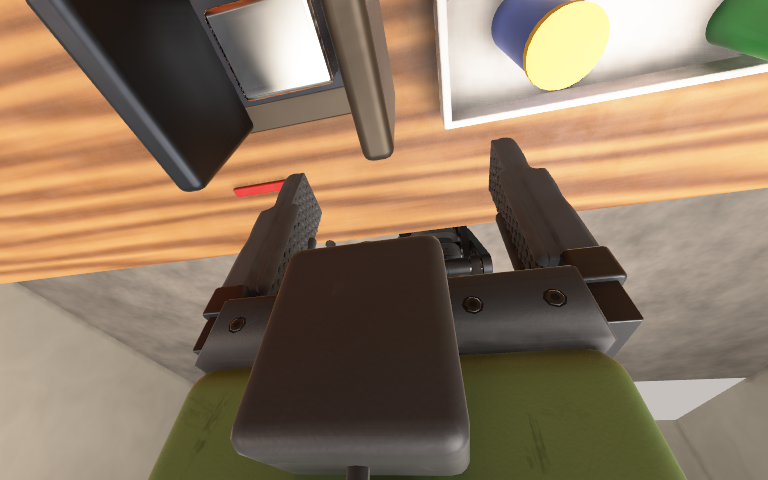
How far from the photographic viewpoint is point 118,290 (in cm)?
218.0

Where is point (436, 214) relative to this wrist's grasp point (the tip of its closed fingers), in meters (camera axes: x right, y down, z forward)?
(0.091, -0.016, 0.388)

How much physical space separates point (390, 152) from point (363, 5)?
8.8 centimetres

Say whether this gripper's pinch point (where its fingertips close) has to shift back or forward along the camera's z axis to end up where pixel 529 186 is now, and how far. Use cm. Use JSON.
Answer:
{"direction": "back", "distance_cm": 4.8}

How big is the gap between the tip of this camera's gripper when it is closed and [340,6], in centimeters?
9.9

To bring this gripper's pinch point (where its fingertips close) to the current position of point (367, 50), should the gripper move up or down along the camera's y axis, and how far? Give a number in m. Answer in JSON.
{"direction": "up", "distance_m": 0.080}

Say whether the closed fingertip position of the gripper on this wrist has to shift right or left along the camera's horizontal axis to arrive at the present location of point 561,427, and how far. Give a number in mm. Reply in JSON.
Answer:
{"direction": "right", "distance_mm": 22}

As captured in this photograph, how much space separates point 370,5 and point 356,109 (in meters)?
0.06

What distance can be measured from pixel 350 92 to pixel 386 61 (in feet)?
0.27

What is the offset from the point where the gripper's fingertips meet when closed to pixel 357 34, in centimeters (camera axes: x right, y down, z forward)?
(-2.2, -8.5, 1.1)

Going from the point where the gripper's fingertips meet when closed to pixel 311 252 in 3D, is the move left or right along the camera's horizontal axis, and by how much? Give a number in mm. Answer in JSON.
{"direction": "left", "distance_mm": 22}

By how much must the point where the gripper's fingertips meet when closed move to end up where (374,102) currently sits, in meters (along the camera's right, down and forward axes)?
(-0.013, -0.059, 0.037)

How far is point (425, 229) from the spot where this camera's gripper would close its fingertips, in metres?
0.42

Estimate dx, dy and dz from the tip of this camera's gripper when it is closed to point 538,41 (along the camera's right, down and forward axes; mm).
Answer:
(113, -123, 72)

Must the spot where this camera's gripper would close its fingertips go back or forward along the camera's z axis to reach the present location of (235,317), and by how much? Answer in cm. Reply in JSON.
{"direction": "back", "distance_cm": 7.5}

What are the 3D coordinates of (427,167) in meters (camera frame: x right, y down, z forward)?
(0.071, -0.118, 0.475)

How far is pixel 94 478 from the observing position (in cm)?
246.5

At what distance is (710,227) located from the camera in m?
1.56

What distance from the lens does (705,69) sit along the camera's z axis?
0.33 metres

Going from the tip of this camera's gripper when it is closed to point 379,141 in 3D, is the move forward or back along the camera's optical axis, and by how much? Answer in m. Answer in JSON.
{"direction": "forward", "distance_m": 0.055}
